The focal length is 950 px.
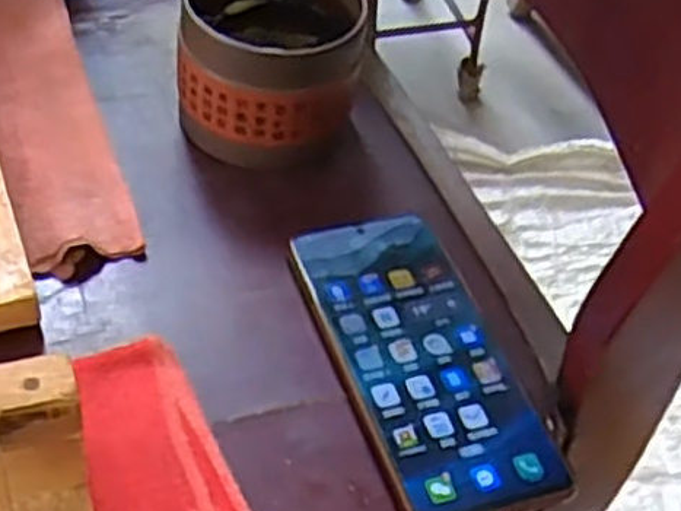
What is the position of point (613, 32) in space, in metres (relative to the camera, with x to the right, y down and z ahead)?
(0.110, -0.090, 0.402)

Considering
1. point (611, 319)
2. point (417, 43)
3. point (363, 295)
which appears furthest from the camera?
point (417, 43)

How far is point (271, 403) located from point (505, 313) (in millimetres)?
129

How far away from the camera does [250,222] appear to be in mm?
485

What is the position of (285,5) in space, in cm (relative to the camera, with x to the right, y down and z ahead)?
(-3.1, -13.5, 52.2)

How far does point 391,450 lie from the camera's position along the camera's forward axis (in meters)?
0.40

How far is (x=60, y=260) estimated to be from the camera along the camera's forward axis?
1.458 ft

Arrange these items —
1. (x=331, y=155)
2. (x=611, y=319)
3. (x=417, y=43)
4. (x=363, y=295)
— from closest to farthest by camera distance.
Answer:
(x=611, y=319) < (x=363, y=295) < (x=331, y=155) < (x=417, y=43)

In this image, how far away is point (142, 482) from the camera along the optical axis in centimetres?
37.3

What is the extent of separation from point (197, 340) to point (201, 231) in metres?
0.07

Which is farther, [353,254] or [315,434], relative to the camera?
[353,254]

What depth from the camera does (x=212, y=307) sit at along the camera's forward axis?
450 mm

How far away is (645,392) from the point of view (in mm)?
431

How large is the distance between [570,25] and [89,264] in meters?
0.24

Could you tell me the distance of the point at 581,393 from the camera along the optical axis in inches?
16.77

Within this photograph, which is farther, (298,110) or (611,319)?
(298,110)

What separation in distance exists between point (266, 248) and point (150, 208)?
62 millimetres

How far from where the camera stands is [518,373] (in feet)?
1.45

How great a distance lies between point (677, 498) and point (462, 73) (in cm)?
58.4

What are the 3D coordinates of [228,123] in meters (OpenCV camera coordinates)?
(-0.058, -0.067, 0.487)

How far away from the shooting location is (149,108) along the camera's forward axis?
0.53m

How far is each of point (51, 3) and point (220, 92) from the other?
16.8 centimetres

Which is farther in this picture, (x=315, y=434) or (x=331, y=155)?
(x=331, y=155)
